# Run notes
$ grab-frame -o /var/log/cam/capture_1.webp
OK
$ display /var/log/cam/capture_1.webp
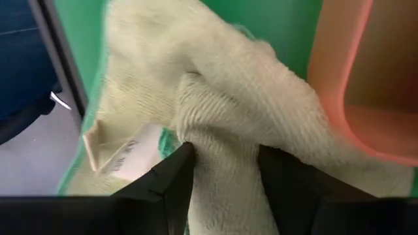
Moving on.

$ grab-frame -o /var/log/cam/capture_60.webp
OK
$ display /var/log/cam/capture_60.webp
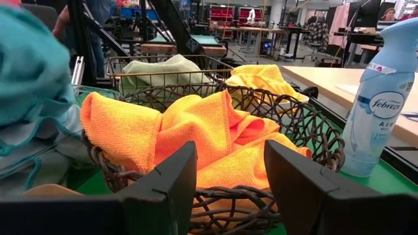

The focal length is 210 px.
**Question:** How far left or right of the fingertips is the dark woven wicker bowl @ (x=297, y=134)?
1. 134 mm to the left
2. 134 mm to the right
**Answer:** 2.

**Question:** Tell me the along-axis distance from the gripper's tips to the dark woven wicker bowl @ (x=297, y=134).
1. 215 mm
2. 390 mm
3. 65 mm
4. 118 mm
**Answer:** 1.

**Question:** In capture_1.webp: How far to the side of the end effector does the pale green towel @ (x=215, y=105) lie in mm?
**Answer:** 7 mm to the left

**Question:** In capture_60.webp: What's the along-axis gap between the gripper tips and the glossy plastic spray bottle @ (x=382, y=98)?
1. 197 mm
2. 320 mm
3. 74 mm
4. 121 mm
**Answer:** 1.

